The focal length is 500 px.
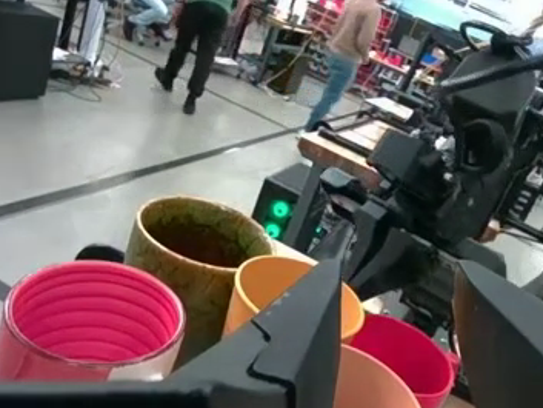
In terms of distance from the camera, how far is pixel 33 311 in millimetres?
288

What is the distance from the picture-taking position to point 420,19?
5.005m

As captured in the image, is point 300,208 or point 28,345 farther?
point 300,208

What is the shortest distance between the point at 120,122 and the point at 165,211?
355.2 cm

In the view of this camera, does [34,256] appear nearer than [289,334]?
No

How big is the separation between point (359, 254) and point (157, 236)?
6.09 inches

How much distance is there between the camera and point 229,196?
3.237 meters

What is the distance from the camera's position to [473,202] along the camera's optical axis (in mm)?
380

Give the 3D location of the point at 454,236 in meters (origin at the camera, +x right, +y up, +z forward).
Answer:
(0.149, -0.026, 0.388)

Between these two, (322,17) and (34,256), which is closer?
(34,256)

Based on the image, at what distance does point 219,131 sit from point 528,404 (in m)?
4.335

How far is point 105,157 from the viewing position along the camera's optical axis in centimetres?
315.4

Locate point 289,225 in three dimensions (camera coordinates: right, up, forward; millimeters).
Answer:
(87, -92, 2186)

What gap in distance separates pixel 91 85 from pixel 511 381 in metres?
4.523

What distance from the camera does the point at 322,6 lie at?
539.2 centimetres

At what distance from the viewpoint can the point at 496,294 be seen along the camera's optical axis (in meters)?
0.081

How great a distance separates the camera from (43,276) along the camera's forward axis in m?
0.293

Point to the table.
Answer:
(283,25)
